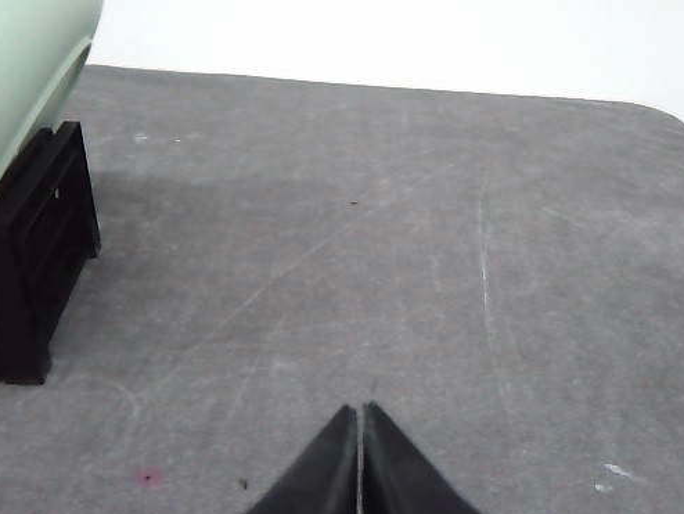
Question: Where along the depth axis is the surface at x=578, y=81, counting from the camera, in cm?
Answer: 69.7

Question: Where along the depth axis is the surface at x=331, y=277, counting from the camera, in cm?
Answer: 37.3

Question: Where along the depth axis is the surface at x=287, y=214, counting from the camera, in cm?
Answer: 43.5

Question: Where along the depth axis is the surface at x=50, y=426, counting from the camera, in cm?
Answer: 26.3

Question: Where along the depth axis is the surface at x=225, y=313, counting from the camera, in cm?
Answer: 33.6

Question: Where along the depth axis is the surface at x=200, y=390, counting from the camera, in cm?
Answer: 28.7

